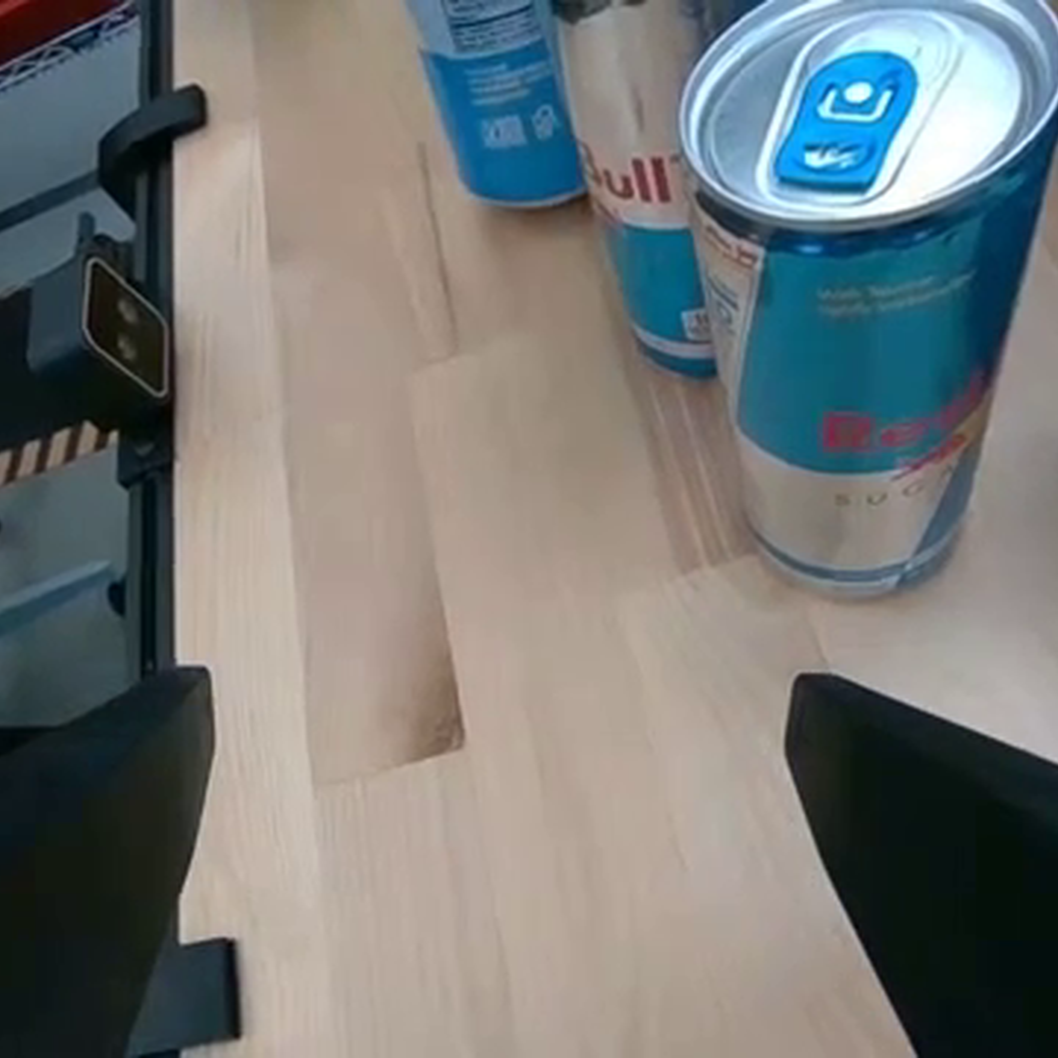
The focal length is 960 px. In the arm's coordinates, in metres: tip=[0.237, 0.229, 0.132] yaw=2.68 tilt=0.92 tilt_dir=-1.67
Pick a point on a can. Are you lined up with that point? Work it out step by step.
Can: pixel (871, 107)
Where the gripper would land if it went straight down: (710, 866)
Error right in the picture ≈ 0.057 m
Error up in the picture ≈ 0.086 m
Picture right, in the arm's axes = (cos(yaw), sin(yaw)) = (cos(2.68), sin(2.68)) = (-0.895, 0.445)
Picture up, in the arm's axes = (-sin(yaw), cos(yaw)) = (-0.445, -0.895)
Move = error right · picture right + error up · picture up = 0.057 · (-0.895, 0.445) + 0.086 · (-0.445, -0.895) = (-0.089, -0.052) m
Target = tip + move = (0.237, 0.229) + (-0.089, -0.052) = (0.148, 0.177) m
Distance to move = √((-0.089)² + (-0.052)²) = 0.103 m
Lined up (within 0.02 m)? 0.103 ≥ 0.02, so no
